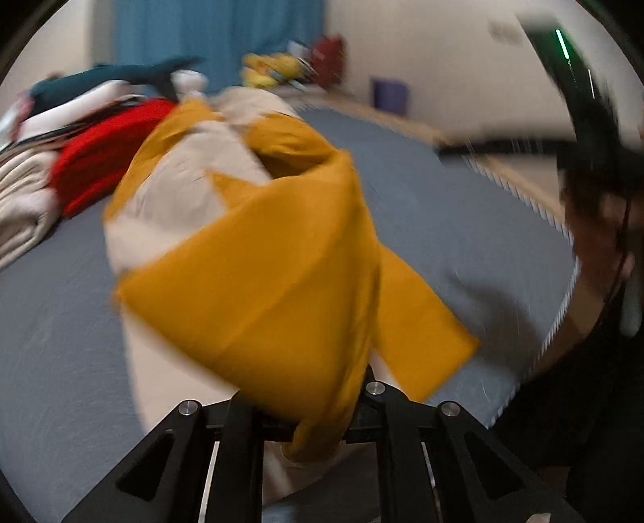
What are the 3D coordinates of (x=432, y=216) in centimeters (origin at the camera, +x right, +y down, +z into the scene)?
(24.8, -10.2, 51.8)

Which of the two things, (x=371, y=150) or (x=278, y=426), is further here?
(x=371, y=150)

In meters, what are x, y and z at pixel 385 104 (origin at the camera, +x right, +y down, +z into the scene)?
(0.363, -0.905, 1.198)

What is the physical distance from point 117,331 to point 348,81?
165.9cm

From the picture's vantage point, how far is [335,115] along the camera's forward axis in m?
1.08

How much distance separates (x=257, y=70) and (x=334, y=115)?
0.56m

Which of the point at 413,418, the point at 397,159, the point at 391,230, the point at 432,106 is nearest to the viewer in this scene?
the point at 413,418

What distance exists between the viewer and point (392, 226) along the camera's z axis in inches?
19.10

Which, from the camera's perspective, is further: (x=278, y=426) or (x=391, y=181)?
(x=391, y=181)

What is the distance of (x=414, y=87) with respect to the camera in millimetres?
1118

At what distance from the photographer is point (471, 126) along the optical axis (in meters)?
0.97

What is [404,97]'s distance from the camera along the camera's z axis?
118.9 cm

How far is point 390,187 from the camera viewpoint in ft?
1.94

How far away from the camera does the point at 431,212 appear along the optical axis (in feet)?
1.74

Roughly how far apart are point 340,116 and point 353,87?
0.46 metres

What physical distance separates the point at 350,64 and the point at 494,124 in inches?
35.79

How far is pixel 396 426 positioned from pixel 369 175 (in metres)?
0.64

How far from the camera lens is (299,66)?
113.4 centimetres

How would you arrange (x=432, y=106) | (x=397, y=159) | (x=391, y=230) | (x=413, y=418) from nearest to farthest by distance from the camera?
(x=413, y=418) → (x=391, y=230) → (x=397, y=159) → (x=432, y=106)

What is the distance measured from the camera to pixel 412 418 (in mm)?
62

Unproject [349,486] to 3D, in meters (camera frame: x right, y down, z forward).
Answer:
(0.026, 0.209, 0.161)

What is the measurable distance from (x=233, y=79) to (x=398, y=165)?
5.129 feet

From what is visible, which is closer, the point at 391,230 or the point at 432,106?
the point at 391,230
